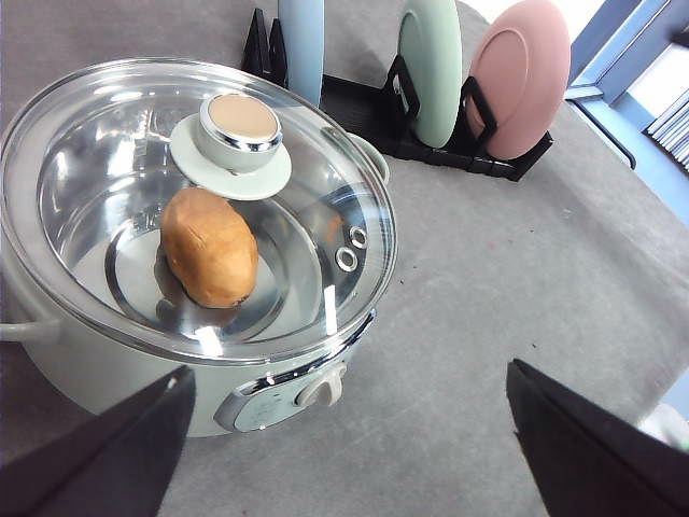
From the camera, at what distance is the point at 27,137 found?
0.28 meters

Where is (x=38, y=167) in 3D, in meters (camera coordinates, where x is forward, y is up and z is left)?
(0.283, 0.052, 0.184)

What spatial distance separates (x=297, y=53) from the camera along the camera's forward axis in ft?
1.55

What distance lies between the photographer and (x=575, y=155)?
0.86 m

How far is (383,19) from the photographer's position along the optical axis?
87.3cm

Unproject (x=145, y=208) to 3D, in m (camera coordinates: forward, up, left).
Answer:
(0.391, 0.039, 0.169)

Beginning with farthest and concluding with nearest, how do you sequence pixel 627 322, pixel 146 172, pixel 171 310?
pixel 627 322 → pixel 146 172 → pixel 171 310

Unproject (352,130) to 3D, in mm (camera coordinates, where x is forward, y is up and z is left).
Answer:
(636, 165, 8)

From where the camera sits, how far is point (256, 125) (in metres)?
0.28

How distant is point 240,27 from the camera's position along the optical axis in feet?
2.23

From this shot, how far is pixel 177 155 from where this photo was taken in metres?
0.28

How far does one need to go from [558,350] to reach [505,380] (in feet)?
0.33

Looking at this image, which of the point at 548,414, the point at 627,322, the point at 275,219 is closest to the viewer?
the point at 548,414

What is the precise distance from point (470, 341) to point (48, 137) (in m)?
0.41

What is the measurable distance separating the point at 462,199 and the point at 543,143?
0.14 metres

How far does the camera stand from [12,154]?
0.885 ft

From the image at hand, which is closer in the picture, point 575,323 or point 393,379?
point 393,379

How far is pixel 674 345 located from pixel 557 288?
0.18m

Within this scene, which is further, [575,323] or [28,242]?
[575,323]

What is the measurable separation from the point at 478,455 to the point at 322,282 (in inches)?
8.22

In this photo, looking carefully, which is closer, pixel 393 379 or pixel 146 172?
pixel 146 172

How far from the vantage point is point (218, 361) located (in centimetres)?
24.9
